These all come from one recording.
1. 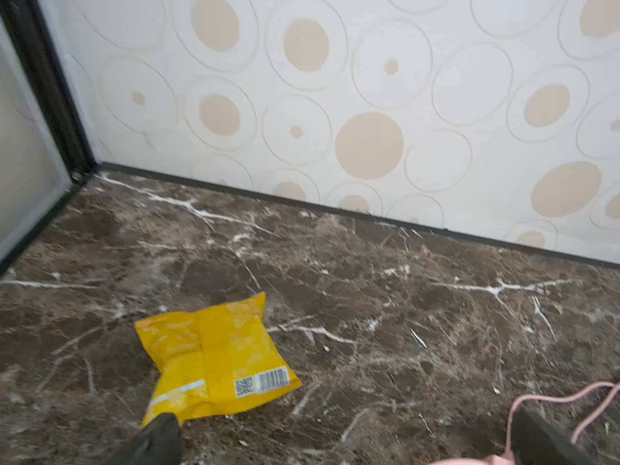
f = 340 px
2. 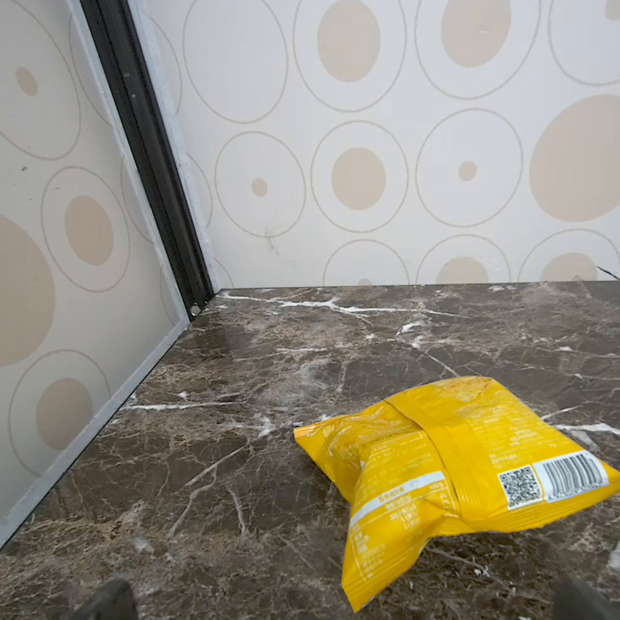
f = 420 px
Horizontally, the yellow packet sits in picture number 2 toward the right.
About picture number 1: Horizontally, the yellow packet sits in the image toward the left.
